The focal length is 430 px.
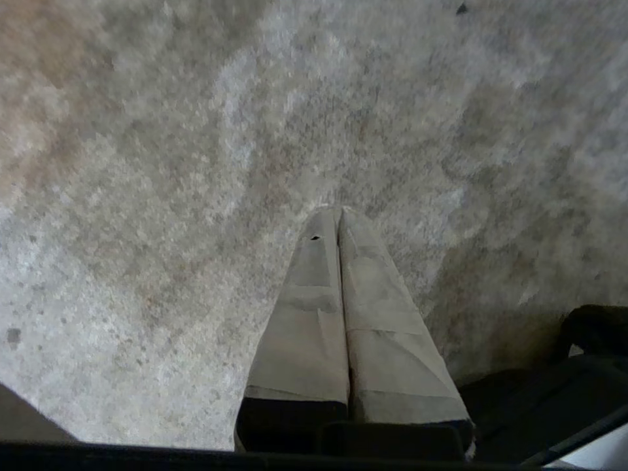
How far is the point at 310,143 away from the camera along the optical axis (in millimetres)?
497

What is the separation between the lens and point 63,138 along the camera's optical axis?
495 mm

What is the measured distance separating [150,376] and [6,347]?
7.77 inches

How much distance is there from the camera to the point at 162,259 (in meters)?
0.522

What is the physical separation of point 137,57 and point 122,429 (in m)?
0.485

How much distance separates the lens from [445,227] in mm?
516

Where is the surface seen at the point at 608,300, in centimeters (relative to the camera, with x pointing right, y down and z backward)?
(36.1, 8.1, -53.4)

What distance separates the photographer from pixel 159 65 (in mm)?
481

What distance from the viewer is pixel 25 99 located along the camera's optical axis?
48.7 centimetres

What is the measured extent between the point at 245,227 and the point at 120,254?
0.535 feet

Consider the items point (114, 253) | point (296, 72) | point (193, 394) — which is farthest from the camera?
point (193, 394)

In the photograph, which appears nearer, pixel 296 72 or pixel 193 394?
pixel 296 72

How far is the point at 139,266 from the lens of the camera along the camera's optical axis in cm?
52.4

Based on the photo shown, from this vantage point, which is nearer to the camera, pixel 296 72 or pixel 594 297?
pixel 296 72

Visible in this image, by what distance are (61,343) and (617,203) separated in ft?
2.351

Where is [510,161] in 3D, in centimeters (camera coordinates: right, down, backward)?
(22.7, -8.6, -50.2)

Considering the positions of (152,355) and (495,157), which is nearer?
(495,157)

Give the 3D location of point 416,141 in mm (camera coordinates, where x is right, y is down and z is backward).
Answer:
(117, -108, -497)

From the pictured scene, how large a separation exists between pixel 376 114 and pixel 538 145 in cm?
19.0

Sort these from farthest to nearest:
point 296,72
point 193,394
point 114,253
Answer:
point 193,394, point 114,253, point 296,72

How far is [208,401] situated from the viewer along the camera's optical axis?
1.833 ft

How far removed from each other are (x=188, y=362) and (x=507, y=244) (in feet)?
1.410

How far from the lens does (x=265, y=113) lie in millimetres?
491
